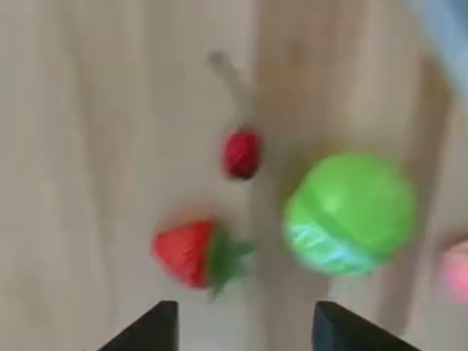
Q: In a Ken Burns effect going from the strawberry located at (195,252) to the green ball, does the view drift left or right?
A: right
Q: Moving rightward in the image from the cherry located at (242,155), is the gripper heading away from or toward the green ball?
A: toward
